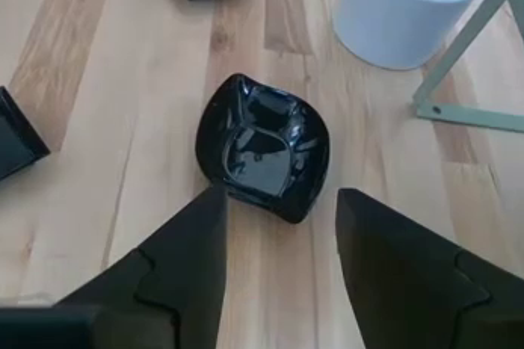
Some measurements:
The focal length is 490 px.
**Question:** How far is it, along the gripper's heading, from the fingertips to the rounded plate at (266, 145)?
**Answer:** 19.6 centimetres.

